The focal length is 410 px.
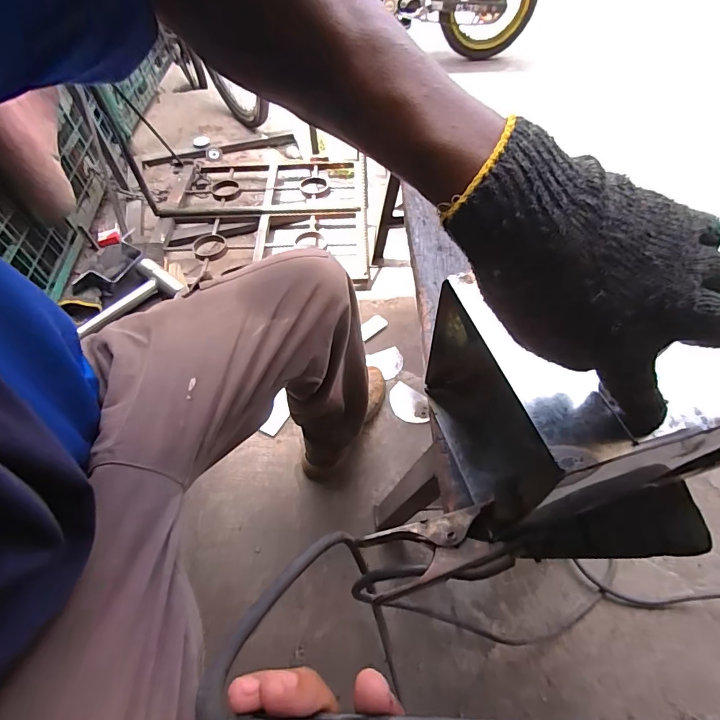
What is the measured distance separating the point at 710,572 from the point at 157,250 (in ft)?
3.88

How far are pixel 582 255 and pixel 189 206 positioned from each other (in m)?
1.45

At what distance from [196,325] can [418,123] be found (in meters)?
0.33

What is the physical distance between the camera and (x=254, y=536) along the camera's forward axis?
2.558 feet

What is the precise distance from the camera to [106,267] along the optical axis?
75.8 centimetres

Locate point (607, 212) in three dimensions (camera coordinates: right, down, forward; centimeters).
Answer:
(11.0, -6.6, 18.0)

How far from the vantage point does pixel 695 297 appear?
189 mm

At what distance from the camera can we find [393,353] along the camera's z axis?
1015 mm

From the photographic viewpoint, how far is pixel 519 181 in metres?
0.18

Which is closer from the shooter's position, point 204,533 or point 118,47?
point 118,47

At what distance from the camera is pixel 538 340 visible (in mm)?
220

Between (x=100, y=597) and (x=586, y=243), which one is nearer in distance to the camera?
(x=586, y=243)

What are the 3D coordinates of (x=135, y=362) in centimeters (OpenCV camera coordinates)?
(-23.1, 0.3, 41.8)

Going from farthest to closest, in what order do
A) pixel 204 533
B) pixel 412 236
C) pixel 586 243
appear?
pixel 204 533 > pixel 412 236 > pixel 586 243

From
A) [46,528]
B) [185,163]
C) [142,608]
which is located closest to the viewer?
[46,528]

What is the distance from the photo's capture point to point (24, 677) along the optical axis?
239 mm

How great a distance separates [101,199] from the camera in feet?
4.52

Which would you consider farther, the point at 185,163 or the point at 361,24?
the point at 185,163

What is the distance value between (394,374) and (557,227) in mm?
817

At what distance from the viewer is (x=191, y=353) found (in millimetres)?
414

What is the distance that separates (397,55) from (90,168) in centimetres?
153.1

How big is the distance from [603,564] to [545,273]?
0.74 meters

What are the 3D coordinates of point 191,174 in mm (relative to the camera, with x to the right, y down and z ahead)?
(-600, -662, 1448)
